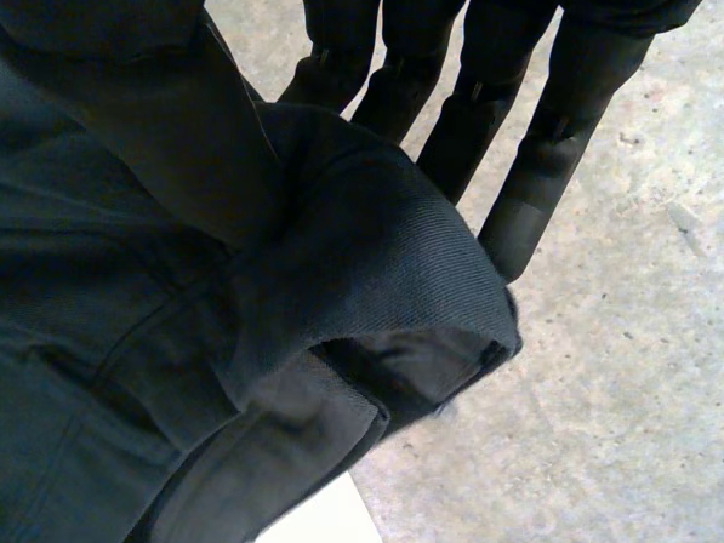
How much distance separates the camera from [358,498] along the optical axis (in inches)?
28.44

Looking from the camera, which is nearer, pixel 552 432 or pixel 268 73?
pixel 552 432

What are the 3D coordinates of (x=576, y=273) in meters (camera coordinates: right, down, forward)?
(0.284, 0.002, 0.635)

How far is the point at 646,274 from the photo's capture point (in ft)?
1.996

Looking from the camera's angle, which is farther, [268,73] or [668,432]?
[268,73]

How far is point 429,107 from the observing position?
0.698 meters

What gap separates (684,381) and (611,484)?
0.529ft

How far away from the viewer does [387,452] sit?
716mm

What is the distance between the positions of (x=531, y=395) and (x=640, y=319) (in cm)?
17.0

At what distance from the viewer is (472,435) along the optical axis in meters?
0.677

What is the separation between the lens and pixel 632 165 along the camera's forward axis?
614 millimetres

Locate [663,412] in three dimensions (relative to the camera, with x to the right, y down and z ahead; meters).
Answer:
(0.379, 0.177, 0.601)

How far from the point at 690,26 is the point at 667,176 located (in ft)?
0.613

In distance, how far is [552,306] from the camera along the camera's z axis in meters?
0.645

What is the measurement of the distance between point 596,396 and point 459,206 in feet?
1.024

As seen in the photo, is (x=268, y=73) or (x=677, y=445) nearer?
(x=677, y=445)

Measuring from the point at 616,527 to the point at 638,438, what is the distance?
0.121 m

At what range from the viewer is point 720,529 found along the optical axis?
582 millimetres

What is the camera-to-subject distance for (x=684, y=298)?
1.952 ft

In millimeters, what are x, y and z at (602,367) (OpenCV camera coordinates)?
(313, 126, 625)

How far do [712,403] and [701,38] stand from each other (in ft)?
1.471
